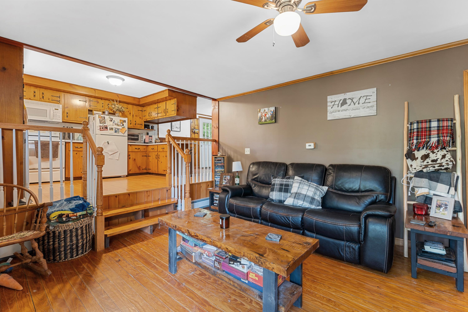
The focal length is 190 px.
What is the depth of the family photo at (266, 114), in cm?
368.0
